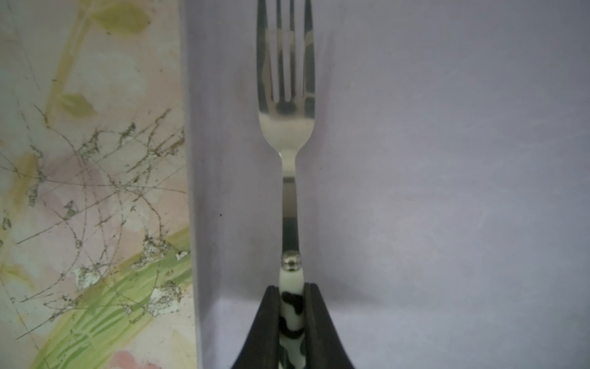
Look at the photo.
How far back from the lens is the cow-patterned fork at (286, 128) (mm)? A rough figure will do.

85

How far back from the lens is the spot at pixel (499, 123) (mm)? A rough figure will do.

88

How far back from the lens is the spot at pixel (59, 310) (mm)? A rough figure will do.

138

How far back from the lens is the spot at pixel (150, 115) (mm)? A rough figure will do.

108

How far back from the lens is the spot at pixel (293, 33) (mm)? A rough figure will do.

81

